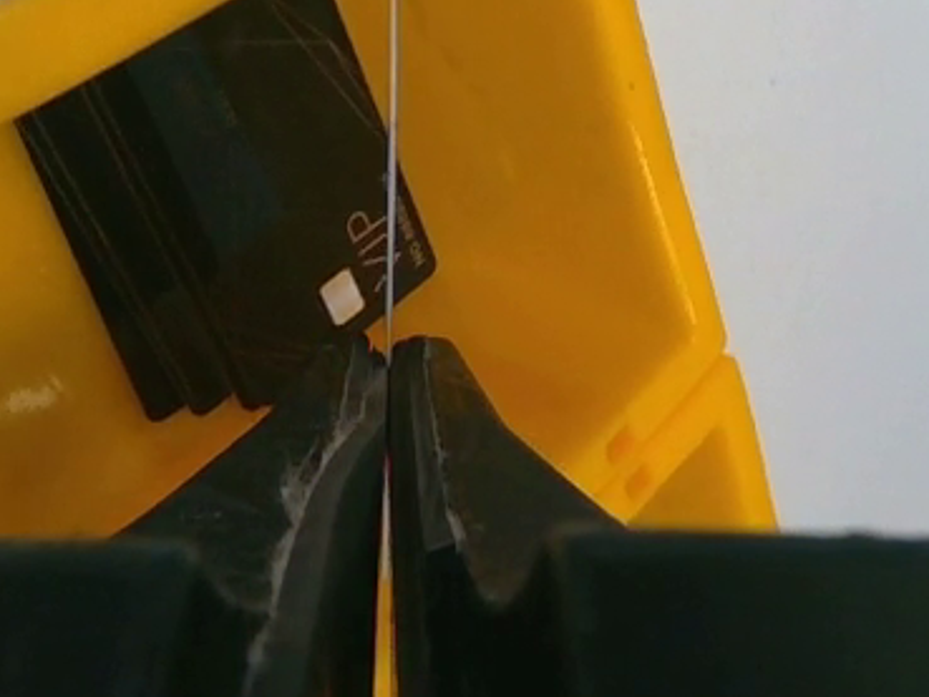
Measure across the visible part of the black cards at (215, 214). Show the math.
Real size ≈ 6.9 cm
Opposite edges: (84, 274), (384, 138)
Apparent size = √((384 − 84)² + (274 − 138)²) = 329 px
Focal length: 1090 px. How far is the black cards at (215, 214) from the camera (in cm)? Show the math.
Depth = focal length × real size ÷ apparent size = 1090 × 6.9 ÷ 329 = 22.9 cm
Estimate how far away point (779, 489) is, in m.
0.386
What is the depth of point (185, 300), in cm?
21.2
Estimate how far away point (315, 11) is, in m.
0.218
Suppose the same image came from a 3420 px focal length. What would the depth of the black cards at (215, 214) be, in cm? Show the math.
Depth = focal length × real size ÷ apparent size = 3420 × 6.9 ÷ 329 = 71.7 cm
